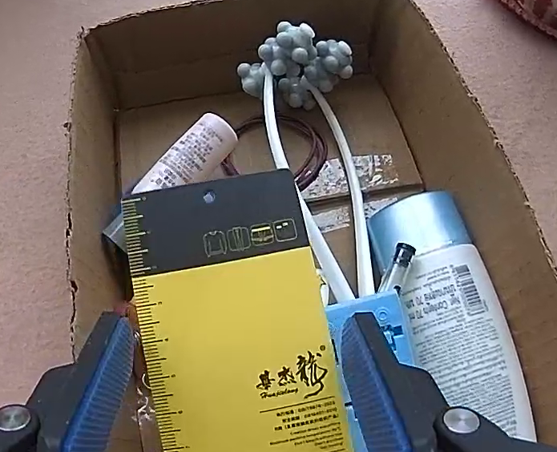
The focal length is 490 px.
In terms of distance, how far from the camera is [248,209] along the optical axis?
127 millimetres

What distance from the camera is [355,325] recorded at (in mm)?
111

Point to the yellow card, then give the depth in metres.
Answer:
(236, 361), 0.119 metres

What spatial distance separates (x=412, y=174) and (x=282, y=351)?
6.08 inches

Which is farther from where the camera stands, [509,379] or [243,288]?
[509,379]

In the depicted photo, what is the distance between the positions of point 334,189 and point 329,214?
0.043ft

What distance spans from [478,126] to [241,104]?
0.130m

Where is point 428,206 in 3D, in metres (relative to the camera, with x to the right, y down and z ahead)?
(0.066, -0.008, 0.209)

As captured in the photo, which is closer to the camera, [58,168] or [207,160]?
[207,160]

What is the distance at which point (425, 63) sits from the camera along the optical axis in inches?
8.90

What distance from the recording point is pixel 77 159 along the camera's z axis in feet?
0.605

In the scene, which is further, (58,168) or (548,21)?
(548,21)

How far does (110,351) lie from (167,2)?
28.7 cm

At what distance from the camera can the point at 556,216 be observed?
0.247m

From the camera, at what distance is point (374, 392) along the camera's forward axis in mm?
91

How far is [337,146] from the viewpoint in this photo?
254mm

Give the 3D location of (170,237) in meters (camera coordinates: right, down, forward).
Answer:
(-0.027, 0.003, 0.123)

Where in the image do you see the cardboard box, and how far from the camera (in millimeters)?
[513,193], 183 millimeters

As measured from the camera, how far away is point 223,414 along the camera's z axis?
0.378 ft
